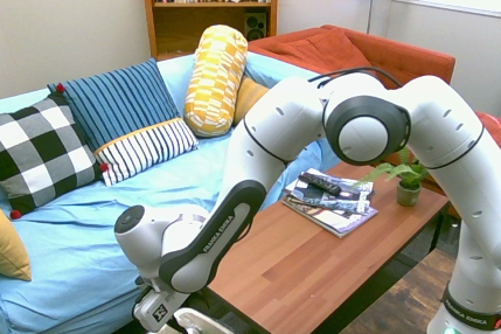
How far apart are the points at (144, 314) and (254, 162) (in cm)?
40.3
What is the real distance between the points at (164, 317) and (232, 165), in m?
0.40
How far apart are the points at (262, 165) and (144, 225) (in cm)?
25.4
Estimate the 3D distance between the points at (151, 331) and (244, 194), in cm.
39.6
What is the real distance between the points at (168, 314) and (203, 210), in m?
0.25
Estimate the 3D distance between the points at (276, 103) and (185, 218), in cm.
28.5
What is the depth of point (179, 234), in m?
0.83
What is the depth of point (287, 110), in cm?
71.5
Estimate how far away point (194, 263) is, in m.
0.79
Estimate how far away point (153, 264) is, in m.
0.89
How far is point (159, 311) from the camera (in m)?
0.96
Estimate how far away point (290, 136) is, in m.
0.73
